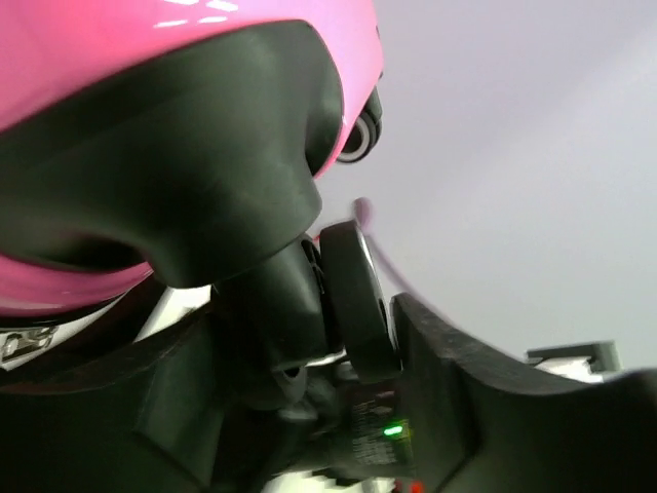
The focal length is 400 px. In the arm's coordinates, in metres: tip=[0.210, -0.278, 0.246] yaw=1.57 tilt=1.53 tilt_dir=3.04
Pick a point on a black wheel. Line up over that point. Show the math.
Black wheel: at (350, 276)
Where the gripper would land: (36, 342)
Gap right in the image ~ -0.021 m, after correcting for the viewing angle (in raw pixels, the point is right of the landing spot)
Gap up in the image ~ -0.007 m, after correcting for the viewing angle (in raw pixels, the point is above the landing spot)
Image right, in the arm's axes = (cos(yaw), sin(yaw)) = (cos(1.57), sin(1.57)) = (0.001, 1.000)
Image up, in the arm's axes = (-sin(yaw), cos(yaw)) = (-1.000, 0.001)
Move = gap right * image right + gap up * image up = -0.021 * (0.001, 1.000) + (-0.007) * (-1.000, 0.001) = (0.007, -0.021) m
New position = tip + move = (0.210, -0.278) + (0.007, -0.021) = (0.217, -0.299) m
Distance to move = sqrt(0.007**2 + (-0.021)**2) = 0.022 m
Already lined up (within 0.02 m)? 0.022 >= 0.02, so no
